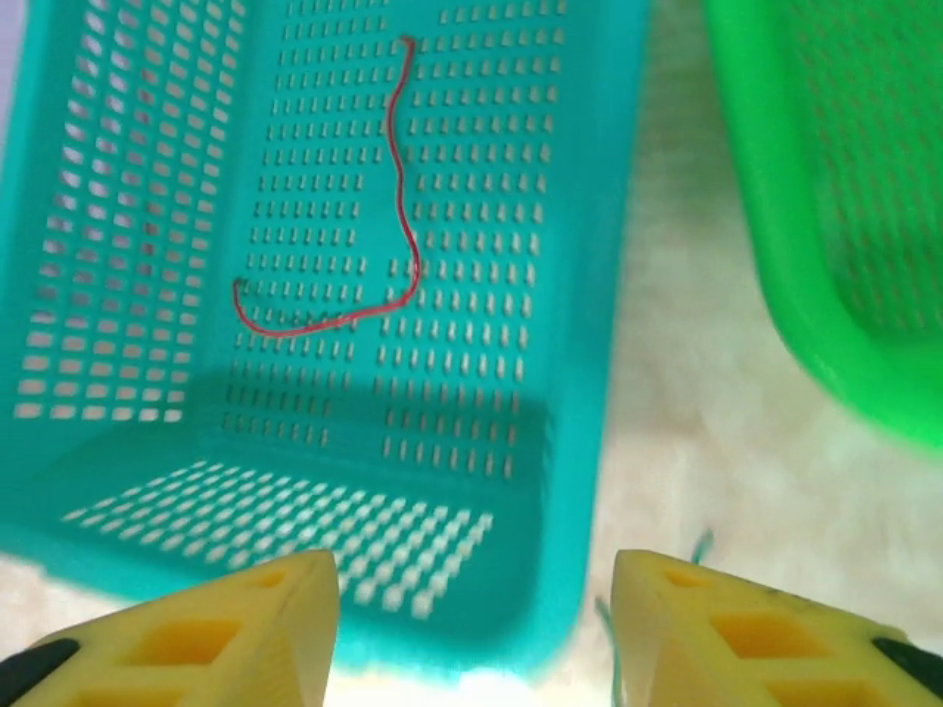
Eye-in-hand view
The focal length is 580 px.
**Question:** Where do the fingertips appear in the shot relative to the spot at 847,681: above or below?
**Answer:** above

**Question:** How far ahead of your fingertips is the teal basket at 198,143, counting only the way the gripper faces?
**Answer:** 263 millimeters

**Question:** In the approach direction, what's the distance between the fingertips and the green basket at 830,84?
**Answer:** 200 millimeters

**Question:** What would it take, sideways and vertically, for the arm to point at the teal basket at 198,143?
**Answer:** left 148 millimeters, up 42 millimeters

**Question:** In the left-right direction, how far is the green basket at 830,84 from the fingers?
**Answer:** right 152 millimeters

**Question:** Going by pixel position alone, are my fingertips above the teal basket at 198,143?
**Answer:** no

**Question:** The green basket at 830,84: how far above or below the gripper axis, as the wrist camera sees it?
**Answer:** up 72 millimeters

